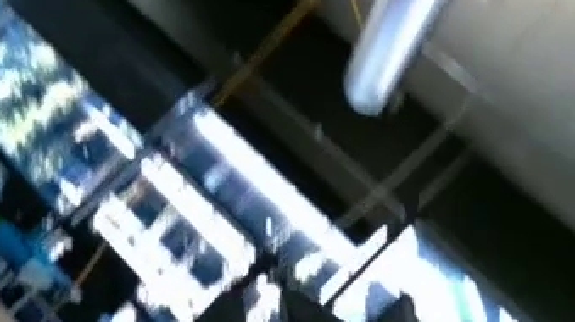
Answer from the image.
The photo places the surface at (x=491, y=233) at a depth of 2.90 meters.
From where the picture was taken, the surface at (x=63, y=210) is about 2.85 meters away.
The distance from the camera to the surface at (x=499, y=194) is 2.97 meters.
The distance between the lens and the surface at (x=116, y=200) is 2.90 meters.
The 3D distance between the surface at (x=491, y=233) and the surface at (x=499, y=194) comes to 0.21 meters.
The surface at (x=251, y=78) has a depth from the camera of 3.09 meters.
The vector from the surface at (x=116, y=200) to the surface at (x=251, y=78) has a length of 1.00 meters.
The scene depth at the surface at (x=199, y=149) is 3.02 meters.
